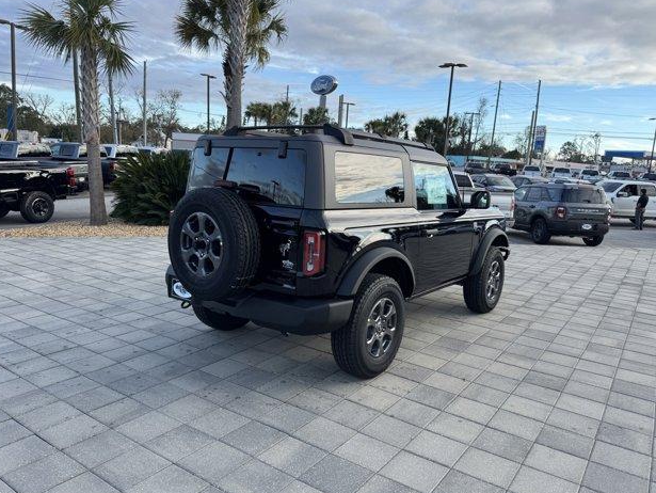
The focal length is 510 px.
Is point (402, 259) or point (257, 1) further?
point (257, 1)

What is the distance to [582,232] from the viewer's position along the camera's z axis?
13.0 metres

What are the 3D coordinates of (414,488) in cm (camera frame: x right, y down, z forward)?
(47, 131, 277)

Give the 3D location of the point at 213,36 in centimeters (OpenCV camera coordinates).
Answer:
(-353, -649, 1583)

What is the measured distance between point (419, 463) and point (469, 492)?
0.34 metres

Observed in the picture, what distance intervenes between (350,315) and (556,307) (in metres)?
4.13

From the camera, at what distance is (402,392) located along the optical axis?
3.96 meters

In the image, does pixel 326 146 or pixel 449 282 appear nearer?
pixel 326 146

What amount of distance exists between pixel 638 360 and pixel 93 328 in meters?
5.34

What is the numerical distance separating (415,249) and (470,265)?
1504mm

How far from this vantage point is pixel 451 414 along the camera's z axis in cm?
363

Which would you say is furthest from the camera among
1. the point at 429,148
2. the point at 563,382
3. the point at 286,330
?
the point at 429,148

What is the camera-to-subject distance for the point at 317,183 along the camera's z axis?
366 cm

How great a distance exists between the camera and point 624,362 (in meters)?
4.85

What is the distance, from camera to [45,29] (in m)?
10.4

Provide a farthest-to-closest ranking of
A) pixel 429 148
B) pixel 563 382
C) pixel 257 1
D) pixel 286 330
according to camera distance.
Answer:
pixel 257 1 → pixel 429 148 → pixel 563 382 → pixel 286 330

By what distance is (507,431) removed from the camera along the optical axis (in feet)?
11.3

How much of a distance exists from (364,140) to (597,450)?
2807mm

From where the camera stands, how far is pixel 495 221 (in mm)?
6207

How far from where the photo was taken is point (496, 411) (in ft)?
12.2

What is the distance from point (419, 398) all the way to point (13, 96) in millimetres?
27706

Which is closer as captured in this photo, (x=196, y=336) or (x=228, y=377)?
(x=228, y=377)

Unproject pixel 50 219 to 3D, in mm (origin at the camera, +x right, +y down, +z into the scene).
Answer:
(-7157, -703, 13238)
